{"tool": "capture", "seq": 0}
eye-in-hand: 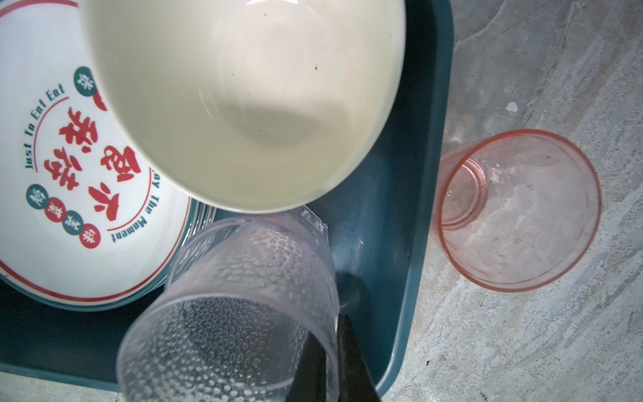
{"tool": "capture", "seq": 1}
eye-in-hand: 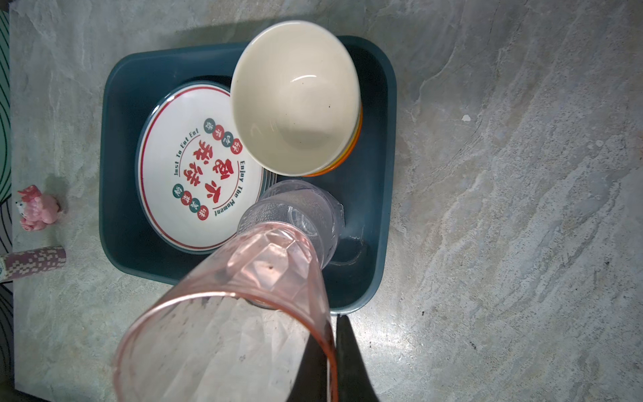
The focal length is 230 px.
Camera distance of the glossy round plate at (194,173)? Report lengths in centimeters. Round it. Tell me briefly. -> It's 30 cm away.
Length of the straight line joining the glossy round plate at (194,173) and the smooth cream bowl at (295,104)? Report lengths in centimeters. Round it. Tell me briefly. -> I get 17 cm.
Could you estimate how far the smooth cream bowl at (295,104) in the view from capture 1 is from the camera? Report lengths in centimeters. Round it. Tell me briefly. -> I'd estimate 24 cm.
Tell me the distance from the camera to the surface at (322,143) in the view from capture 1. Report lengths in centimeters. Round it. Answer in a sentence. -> The camera is 23 cm from the surface at (322,143) in the view from capture 1.
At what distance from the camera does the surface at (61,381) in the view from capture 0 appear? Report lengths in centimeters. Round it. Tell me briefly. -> That's 14 cm.
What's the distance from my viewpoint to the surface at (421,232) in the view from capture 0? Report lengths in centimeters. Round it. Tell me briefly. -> 12 cm or so.
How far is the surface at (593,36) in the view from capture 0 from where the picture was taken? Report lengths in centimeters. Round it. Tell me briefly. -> 16 cm or so.
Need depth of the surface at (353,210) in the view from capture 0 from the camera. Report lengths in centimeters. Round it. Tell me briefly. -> 19 cm.
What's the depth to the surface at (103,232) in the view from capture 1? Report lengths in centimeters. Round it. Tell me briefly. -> Its depth is about 28 cm.
